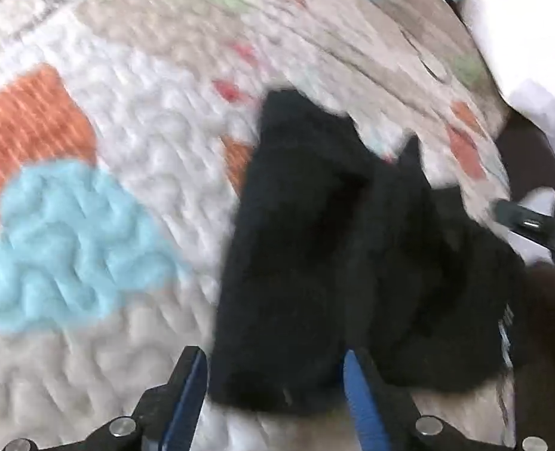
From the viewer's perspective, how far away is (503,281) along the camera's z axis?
0.286 meters

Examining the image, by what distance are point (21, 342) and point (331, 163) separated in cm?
17.4

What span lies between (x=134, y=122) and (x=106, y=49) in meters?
0.061

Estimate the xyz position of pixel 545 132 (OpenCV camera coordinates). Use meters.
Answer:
(0.528, -0.198, 0.570)

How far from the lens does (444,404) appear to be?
0.781ft

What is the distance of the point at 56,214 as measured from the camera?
14.2 cm

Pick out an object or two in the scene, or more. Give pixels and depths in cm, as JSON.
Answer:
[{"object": "quilted mat", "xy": [69, 228], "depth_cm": 14.3}, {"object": "black pants", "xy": [338, 264], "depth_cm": 18.6}]

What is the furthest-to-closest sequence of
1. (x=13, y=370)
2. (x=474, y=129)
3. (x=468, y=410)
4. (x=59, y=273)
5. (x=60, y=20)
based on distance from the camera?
1. (x=474, y=129)
2. (x=468, y=410)
3. (x=60, y=20)
4. (x=59, y=273)
5. (x=13, y=370)

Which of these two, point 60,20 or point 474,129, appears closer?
point 60,20

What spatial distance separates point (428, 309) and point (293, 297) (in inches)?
4.66

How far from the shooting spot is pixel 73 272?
0.449ft

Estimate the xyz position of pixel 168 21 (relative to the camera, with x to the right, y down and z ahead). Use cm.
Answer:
(-7.7, -14.8, 22.7)

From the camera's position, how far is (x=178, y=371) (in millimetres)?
95

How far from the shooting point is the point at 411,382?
212 millimetres

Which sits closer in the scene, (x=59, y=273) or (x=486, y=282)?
(x=59, y=273)

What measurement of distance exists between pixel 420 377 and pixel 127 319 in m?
0.186

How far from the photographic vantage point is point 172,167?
18.7cm

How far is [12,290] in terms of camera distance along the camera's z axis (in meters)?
0.118
